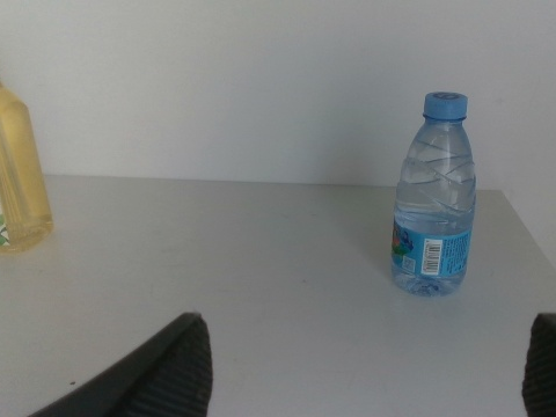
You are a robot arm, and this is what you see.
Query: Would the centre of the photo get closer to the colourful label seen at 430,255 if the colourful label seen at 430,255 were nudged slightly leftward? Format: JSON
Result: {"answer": "yes"}
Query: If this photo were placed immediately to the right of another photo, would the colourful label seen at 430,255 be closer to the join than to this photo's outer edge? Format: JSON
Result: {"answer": "no"}
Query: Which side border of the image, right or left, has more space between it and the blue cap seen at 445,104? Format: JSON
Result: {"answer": "left"}
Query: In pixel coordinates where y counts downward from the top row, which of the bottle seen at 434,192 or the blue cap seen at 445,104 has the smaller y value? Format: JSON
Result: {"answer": "the blue cap"}
